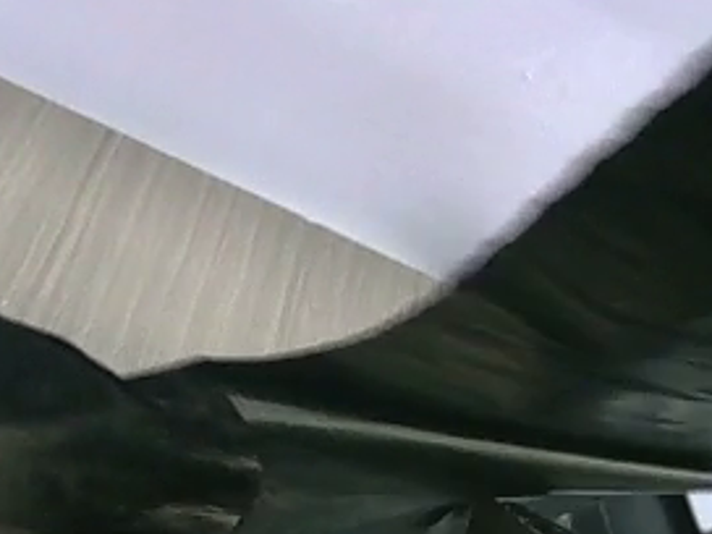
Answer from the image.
Tell me how far into the scene the spot at column 61, row 30 sits, measured from the camera. In millimetres, please. 707 millimetres
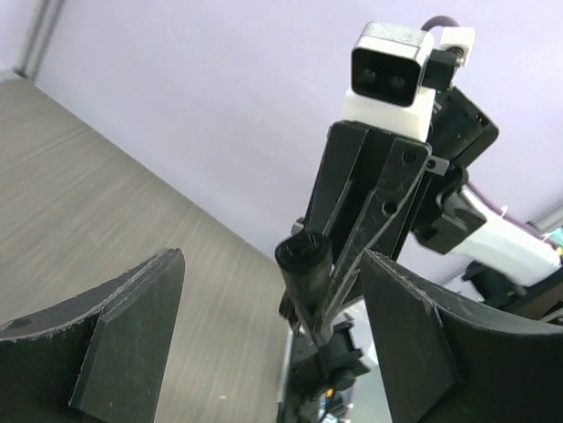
Tell me how far into the scene the spot at column 212, row 381 sits, measured from the camera. In millimetres, please. 527 millimetres
